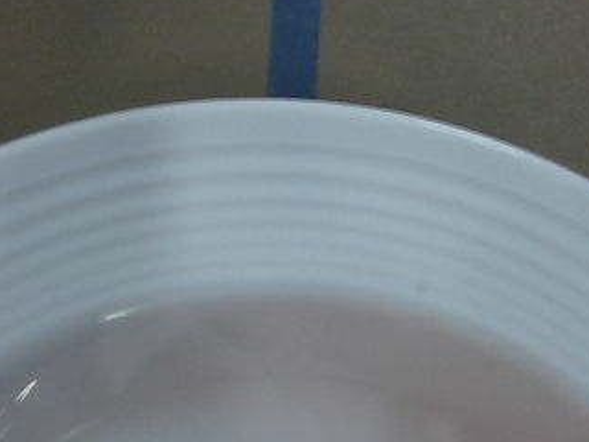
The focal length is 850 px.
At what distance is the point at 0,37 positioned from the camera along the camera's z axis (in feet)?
0.56

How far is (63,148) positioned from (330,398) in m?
0.06

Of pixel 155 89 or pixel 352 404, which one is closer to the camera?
pixel 352 404

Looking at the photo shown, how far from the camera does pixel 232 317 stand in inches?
5.54

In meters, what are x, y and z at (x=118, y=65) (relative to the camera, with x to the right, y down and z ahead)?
(-0.035, -0.031, 0.171)

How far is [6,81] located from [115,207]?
5.2 centimetres

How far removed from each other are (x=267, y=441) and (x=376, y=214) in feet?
0.15

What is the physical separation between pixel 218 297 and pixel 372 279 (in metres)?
0.03

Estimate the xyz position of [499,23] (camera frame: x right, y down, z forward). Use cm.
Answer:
(4.2, -4.1, 17.7)

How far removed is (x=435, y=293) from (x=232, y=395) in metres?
0.04

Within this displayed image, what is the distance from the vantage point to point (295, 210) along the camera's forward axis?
0.14 metres

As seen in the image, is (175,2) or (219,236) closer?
(219,236)

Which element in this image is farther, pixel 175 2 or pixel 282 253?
pixel 175 2

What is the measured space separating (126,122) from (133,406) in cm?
4.9

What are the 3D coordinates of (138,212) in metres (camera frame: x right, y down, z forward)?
(-0.024, -0.001, 0.135)

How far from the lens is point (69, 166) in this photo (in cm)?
13.3

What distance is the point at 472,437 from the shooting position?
0.15 m

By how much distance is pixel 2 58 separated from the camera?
0.17 meters

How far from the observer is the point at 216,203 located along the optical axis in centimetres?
13.6

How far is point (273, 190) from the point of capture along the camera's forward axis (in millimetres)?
137

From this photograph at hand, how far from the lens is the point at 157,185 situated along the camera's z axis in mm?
135
